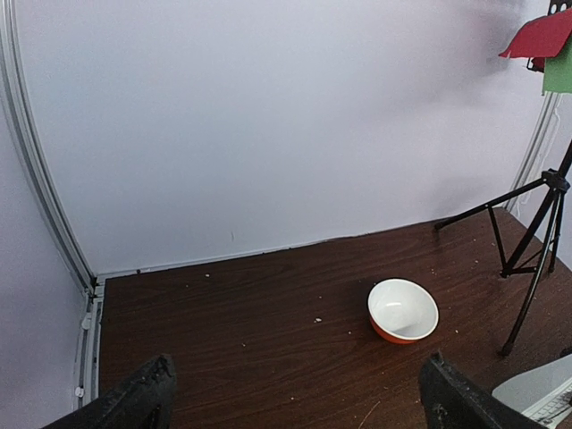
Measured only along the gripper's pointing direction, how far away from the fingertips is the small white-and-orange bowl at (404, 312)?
30.0 centimeters
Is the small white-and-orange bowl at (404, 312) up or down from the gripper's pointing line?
down
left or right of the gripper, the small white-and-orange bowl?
right
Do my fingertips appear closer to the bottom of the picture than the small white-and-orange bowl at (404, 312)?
yes
